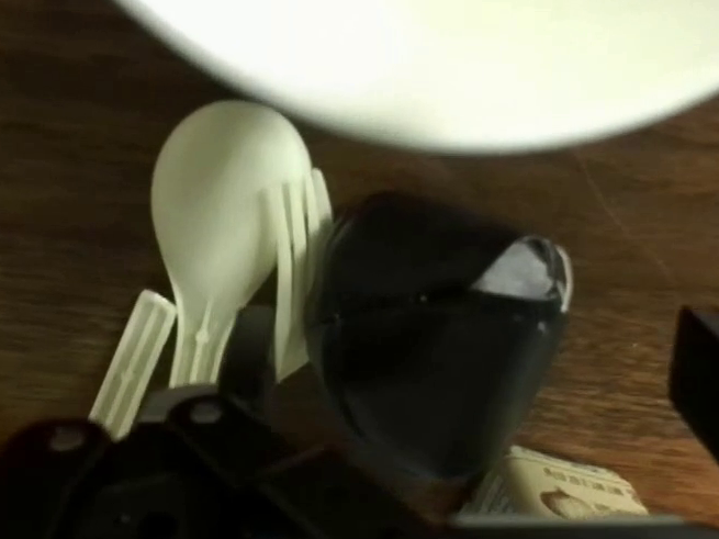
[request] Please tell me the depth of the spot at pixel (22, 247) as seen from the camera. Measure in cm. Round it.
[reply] Around 19 cm.
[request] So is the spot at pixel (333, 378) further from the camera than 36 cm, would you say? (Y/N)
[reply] N.
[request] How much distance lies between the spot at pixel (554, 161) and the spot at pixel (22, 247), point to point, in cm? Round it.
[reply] Around 13 cm.
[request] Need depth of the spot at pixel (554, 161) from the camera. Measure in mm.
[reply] Around 194 mm.
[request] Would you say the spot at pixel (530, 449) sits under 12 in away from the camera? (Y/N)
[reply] Y.
